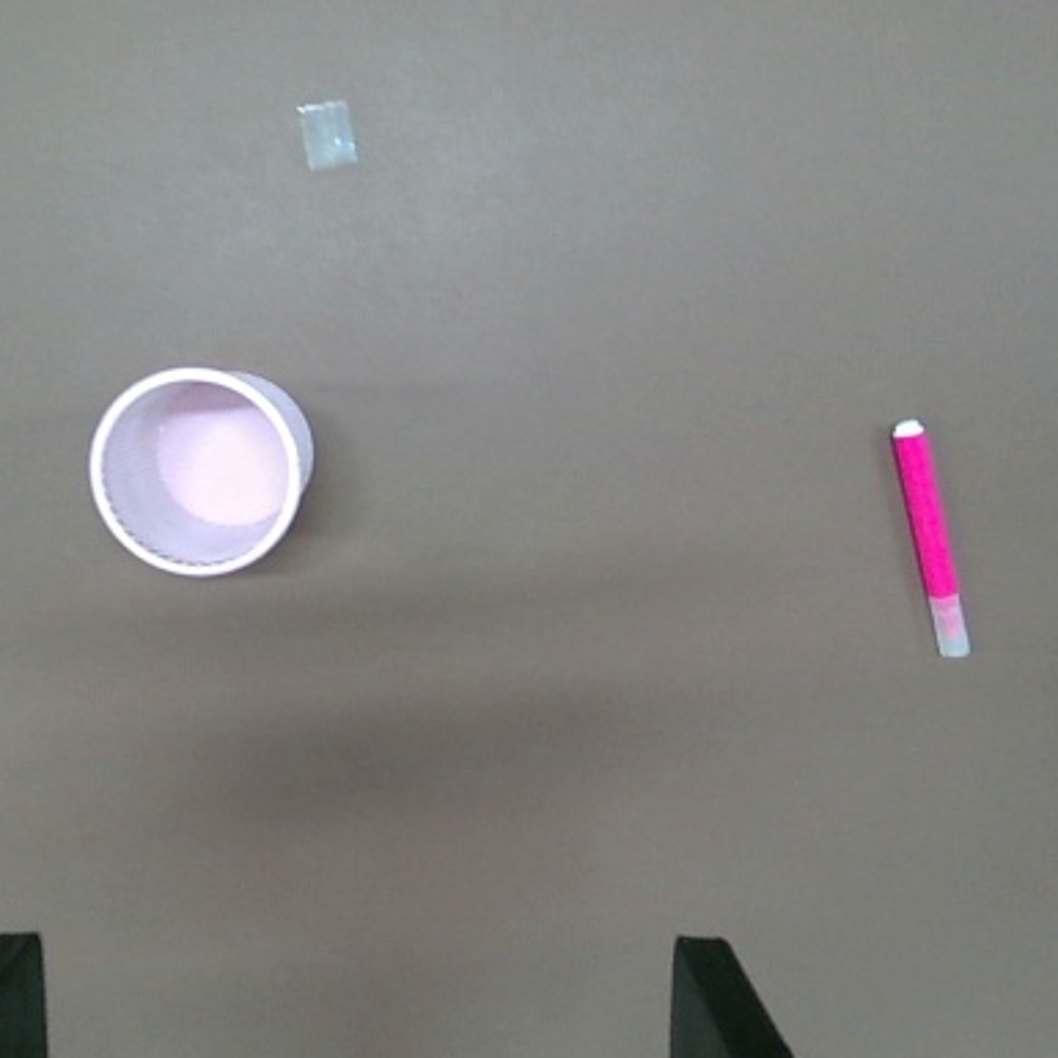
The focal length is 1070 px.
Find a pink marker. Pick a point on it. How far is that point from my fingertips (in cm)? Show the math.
Where the fingertips would meet: pixel (362, 961), depth ~ 16.4 cm
Pink marker: pixel (910, 443), depth ~ 55.1 cm
Ahead = object depth - fingertip depth = 55.1 - 16.4 = 38.7 cm
Right of the fingertips ~ 26.1 cm
Down from the fingertips ~ -12.2 cm
Distance = sqrt(ahead**2 + right**2 + down**2) = sqrt(38.7**2 + 26.1**2 + (-12.2)**2) = 48.2 cm
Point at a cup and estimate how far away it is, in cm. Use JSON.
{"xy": [196, 449], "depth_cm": 54.7}
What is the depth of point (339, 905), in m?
0.60
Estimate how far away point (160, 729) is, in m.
0.58
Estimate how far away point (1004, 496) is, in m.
0.57
